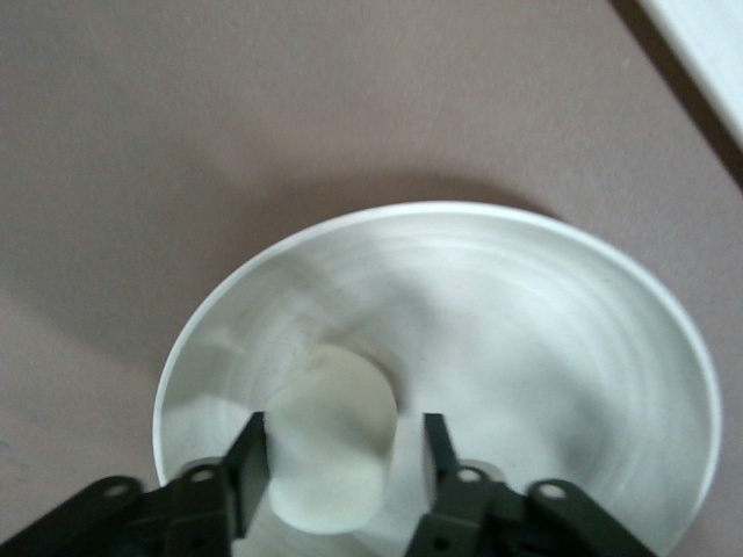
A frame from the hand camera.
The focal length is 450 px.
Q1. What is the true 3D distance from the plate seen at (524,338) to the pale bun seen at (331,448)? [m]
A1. 0.078

